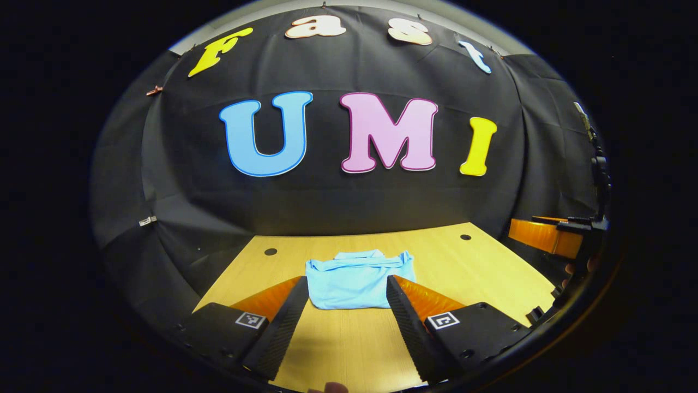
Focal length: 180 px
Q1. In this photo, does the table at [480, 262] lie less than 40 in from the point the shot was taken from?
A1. yes

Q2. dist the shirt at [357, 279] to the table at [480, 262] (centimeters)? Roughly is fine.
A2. 45

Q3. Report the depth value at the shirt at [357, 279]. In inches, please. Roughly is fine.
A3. 19

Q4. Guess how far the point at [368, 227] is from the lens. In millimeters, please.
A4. 717

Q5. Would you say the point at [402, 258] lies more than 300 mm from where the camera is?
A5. yes

